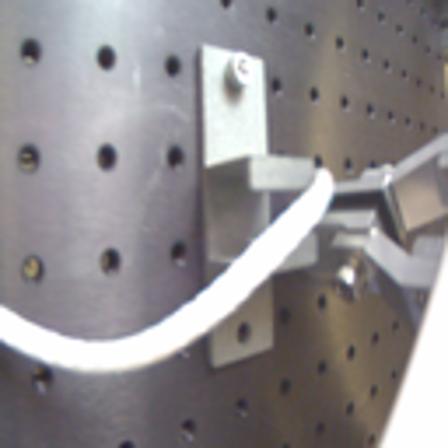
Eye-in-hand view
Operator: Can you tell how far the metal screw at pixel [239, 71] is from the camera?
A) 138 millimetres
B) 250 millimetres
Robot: A) 138 millimetres
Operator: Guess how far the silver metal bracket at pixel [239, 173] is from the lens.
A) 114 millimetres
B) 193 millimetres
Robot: A) 114 millimetres
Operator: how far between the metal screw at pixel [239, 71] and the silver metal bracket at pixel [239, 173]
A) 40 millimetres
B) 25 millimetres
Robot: A) 40 millimetres
